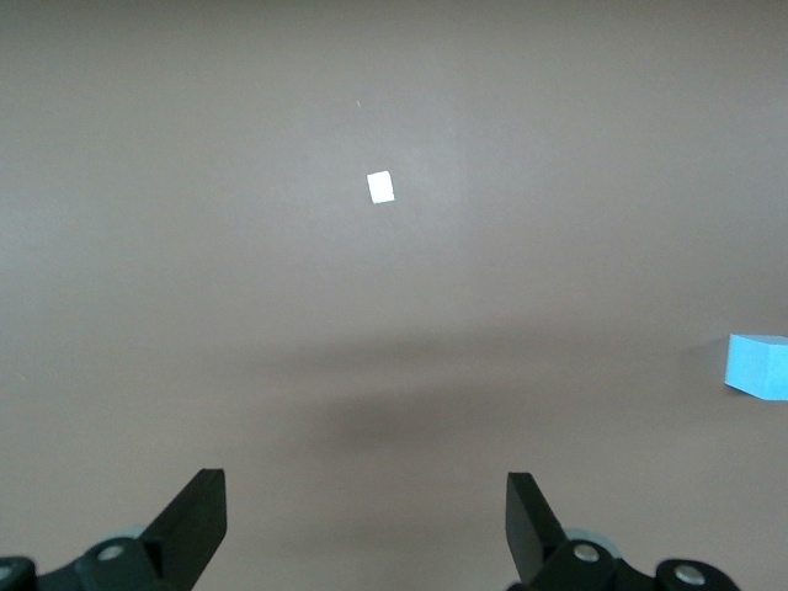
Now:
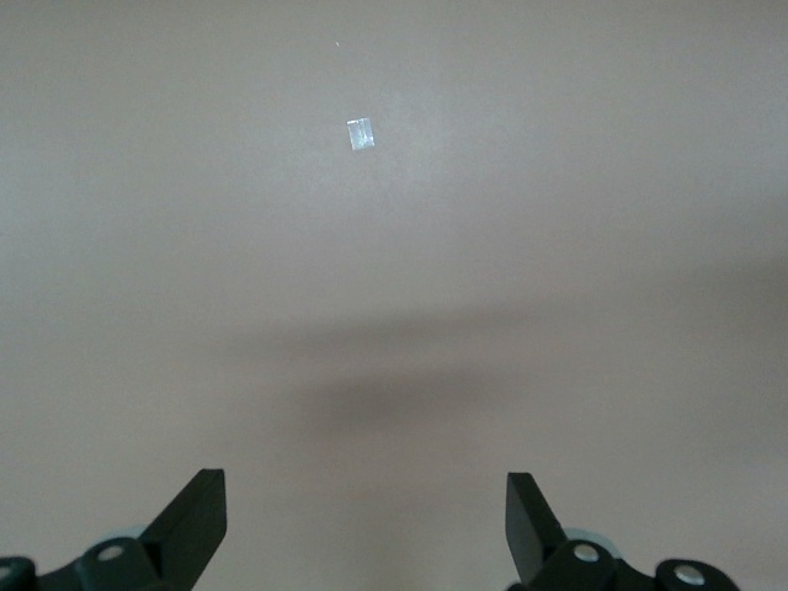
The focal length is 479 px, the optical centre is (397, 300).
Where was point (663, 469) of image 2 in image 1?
[683, 516]
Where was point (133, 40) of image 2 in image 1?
[166, 101]
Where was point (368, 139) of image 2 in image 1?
[388, 192]
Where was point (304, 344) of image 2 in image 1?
[324, 389]
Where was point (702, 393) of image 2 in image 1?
[721, 439]
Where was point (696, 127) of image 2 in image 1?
[706, 179]
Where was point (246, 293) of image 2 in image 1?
[268, 340]
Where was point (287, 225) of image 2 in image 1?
[309, 275]
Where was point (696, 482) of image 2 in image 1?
[718, 529]
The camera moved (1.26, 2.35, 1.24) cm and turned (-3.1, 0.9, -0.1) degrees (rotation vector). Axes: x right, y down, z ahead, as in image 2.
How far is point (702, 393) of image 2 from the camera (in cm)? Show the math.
Same point in image 1: (721, 439)
Lens distortion: small
Corrected for the turn = (721, 439) rotated by (3.1, -0.9, 0.1) degrees = (706, 411)
Parallax in y = 411 - 393 = 18 px
Pixels from centre = 411 - 300 = 111 px
Depth = (focal length * move down - pixels from centre * move ahead) / parallax = (479 * 2.35 - 111 * 1.24) / 18 = (1125.65 - 137.64) / 18 = 988.01 / 18 = 54.9 cm
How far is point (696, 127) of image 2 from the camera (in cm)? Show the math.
Same point in image 1: (706, 179)
Lens distortion: small
Corrected for the turn = (706, 179) rotated by (3.1, -0.9, 0.1) degrees = (700, 153)
Parallax in y = 153 - 127 = 26 px
Pixels from centre = 153 - 300 = -147 px
Depth = (focal length * move down - pixels from centre * move ahead) / parallax = (479 * 2.35 - (-147) * 1.24) / 26 = (1125.65 - (-182.28)) / 26 = 1307.93 / 26 = 50.3 cm
